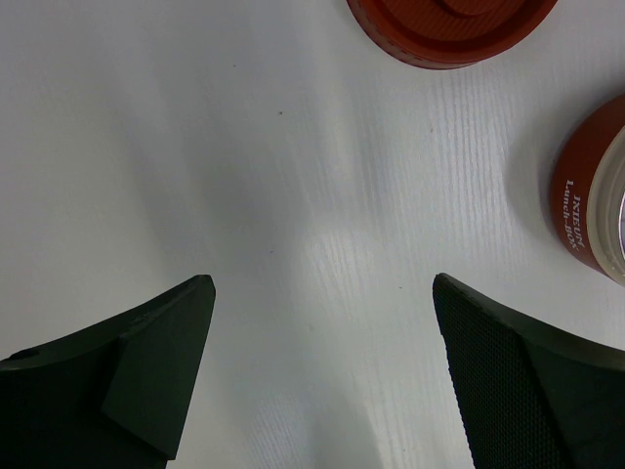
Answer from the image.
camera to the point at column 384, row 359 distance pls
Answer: roughly 25.9 centimeters
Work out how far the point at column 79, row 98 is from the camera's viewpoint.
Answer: roughly 19.9 centimeters
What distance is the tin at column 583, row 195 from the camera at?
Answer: roughly 20.2 centimeters
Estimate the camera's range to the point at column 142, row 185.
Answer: roughly 21.4 centimeters
